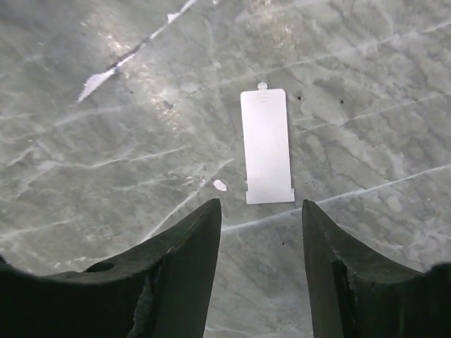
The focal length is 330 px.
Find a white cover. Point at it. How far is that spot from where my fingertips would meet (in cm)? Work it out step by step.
Where the fingertips would meet: at (259, 209), depth: about 14.9 cm
White cover: at (267, 146), depth: about 18.1 cm
Forward = object depth - fingertip depth = 18.1 - 14.9 = 3.2 cm
Right of the fingertips: about 0.3 cm
Down from the fingertips: about -3.0 cm
Straight-line distance = sqrt(forward^2 + right^2 + down^2) = sqrt(3.2^2 + 0.3^2 + (-3.0)^2) = 4.4 cm
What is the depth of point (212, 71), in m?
0.176
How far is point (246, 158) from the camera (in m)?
0.182
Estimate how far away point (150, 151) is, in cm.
18.5
